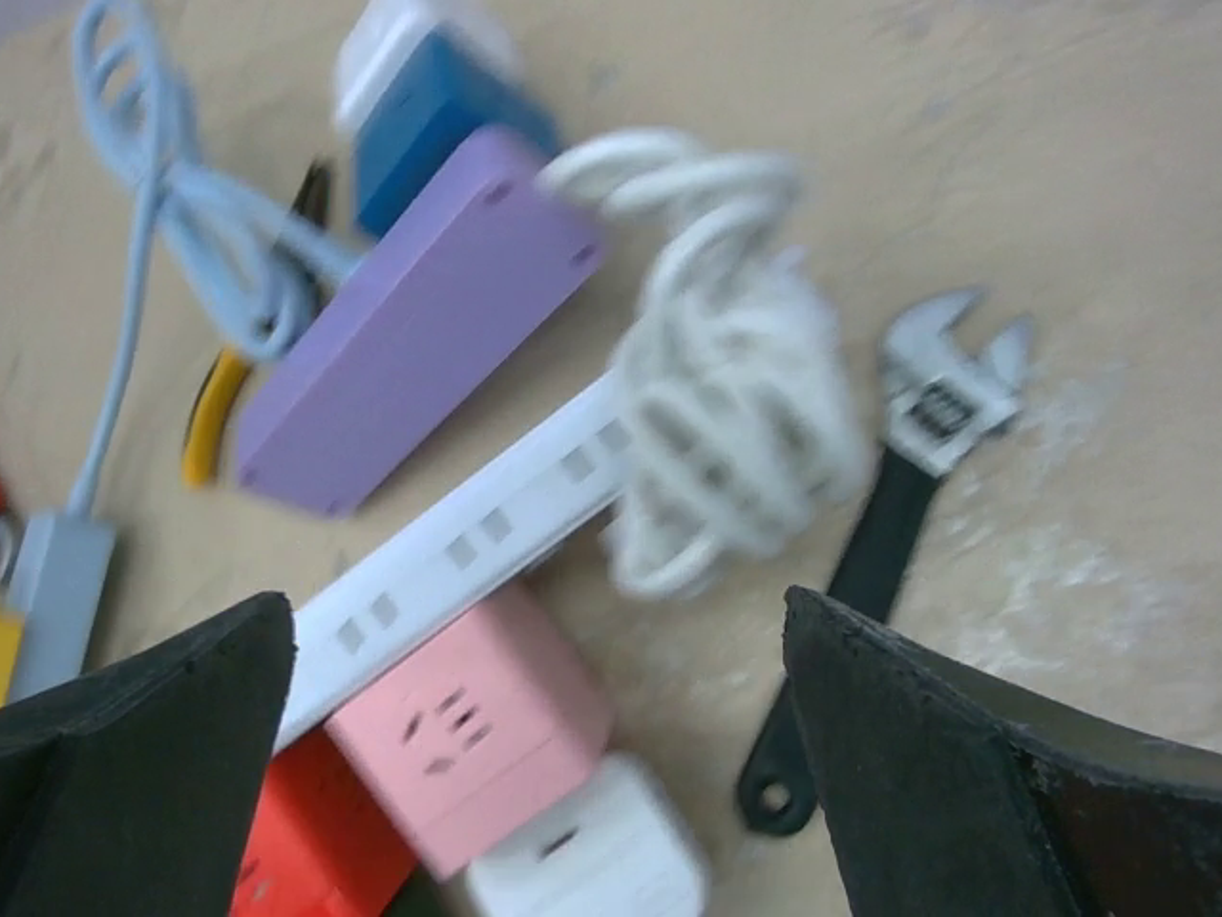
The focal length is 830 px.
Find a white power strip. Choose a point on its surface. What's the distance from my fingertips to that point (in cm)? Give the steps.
Where the fingertips would meet: pixel (533, 617), depth ~ 14.8 cm
White power strip: pixel (548, 482), depth ~ 23.4 cm
Ahead = object depth - fingertip depth = 23.4 - 14.8 = 8.6 cm
Right of the fingertips ~ 0.3 cm
Down from the fingertips ~ -2.3 cm
Distance = sqrt(ahead**2 + right**2 + down**2) = sqrt(8.6**2 + 0.3**2 + (-2.3)**2) = 8.9 cm
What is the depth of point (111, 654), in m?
0.37
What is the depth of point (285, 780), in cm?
25.2
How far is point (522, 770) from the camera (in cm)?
23.5
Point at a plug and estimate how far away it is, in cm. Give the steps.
Position in the image: (476, 734)
Edge pixels: (420, 647), (539, 811)
Apparent size = sqrt((539 - 420)**2 + (811 - 647)**2) = 203 px
Real size ~ 5.7 cm
Distance = focal length * real size / apparent size = 830 * 5.7 / 203 = 23.3 cm
